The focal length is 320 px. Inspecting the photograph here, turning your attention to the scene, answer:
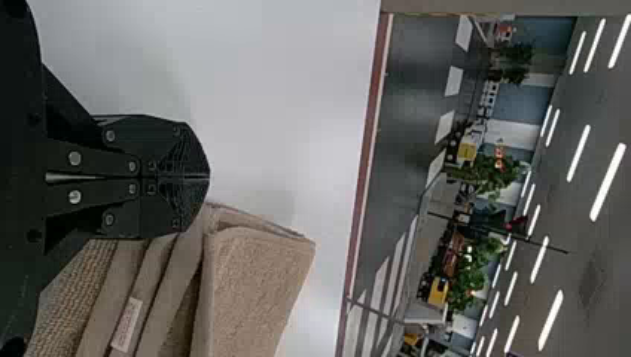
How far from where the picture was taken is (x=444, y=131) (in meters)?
7.030

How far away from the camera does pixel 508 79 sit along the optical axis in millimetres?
12729

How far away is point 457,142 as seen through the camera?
8.492 metres

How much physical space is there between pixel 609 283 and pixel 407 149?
3082 mm

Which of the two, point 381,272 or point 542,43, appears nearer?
point 381,272

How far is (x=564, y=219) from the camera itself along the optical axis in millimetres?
6658

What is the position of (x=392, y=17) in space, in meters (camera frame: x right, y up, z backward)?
(0.672, 1.409, -2.818)

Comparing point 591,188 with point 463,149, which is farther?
point 463,149

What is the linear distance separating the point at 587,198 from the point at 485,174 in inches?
103.25

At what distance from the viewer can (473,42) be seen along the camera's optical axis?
8.014m

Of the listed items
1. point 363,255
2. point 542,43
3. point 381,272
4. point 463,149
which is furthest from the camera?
point 542,43

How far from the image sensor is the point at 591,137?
6.368 meters

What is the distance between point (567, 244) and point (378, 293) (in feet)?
13.055

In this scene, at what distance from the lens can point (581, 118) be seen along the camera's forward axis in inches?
293.44

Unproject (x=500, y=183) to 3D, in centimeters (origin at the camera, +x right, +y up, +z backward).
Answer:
(481.6, -17.1, -833.7)

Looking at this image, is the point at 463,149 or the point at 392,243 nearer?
the point at 392,243

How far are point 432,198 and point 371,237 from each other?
3576 millimetres

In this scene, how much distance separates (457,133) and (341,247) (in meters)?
9.255

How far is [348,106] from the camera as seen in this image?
1.461ft

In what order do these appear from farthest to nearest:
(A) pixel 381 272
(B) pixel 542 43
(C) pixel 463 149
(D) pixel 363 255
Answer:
1. (B) pixel 542 43
2. (C) pixel 463 149
3. (A) pixel 381 272
4. (D) pixel 363 255

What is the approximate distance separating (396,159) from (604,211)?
3477mm

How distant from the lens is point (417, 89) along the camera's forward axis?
423.3 cm

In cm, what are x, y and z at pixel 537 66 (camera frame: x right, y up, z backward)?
(851.7, 425.7, -1222.4)
